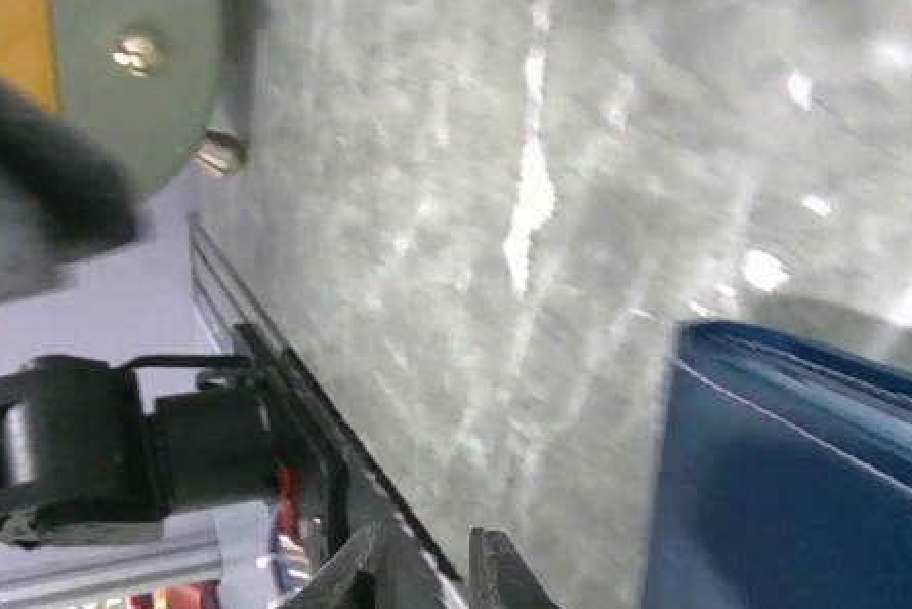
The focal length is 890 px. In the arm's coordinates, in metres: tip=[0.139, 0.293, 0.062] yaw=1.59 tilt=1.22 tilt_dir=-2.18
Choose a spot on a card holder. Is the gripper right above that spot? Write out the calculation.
Card holder: at (894, 521)
Spot straight below the gripper: (641, 509)
Offset right in the image: about 0.055 m
Offset up in the image: about 0.018 m
Image right, in the arm's axes = (cos(yaw), sin(yaw)) = (cos(1.59), sin(1.59)) = (-0.019, 1.000)
Image up, in the arm's axes = (-sin(yaw), cos(yaw)) = (-1.000, -0.019)
Move = offset right * image right + offset up * image up = 0.055 * (-0.019, 1.000) + 0.018 * (-1.000, -0.019) = (-0.019, 0.055) m
New position = tip + move = (0.139, 0.293) + (-0.019, 0.055) = (0.120, 0.348) m
Distance to move = sqrt((-0.019)^2 + 0.055^2) = 0.058 m
Lined up (within 0.02 m)? 0.058 >= 0.02, so no
